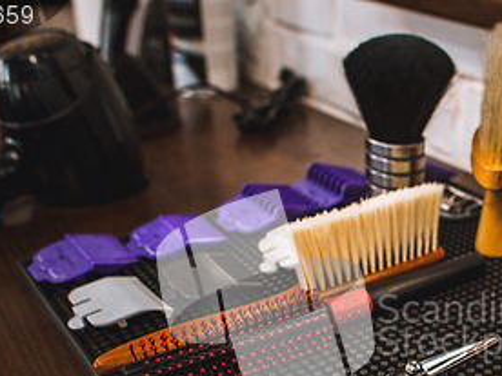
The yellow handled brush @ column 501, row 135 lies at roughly 528mm from the camera.
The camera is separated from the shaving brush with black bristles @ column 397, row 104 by 547mm.
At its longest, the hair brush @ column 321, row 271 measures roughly 230mm.
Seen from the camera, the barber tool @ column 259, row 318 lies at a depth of 490mm.
